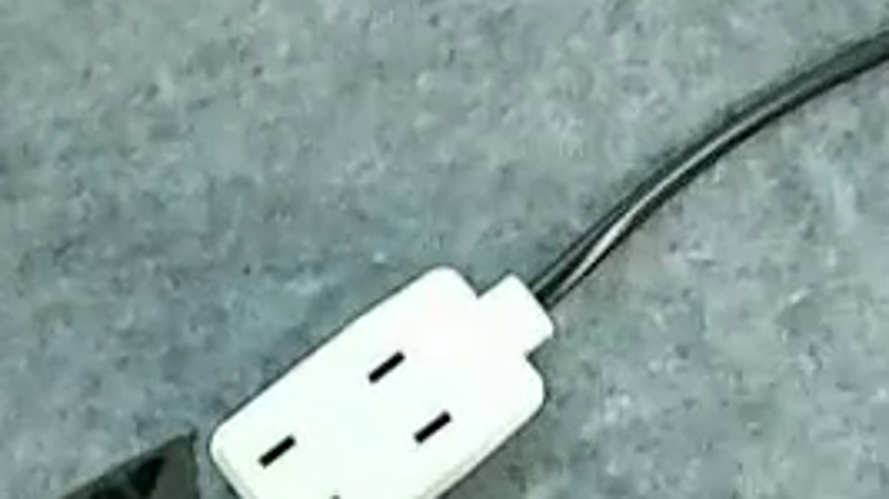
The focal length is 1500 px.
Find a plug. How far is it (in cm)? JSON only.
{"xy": [421, 387], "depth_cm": 23.4}
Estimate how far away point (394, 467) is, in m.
0.234
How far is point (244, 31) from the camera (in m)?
0.259
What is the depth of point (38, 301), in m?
0.261
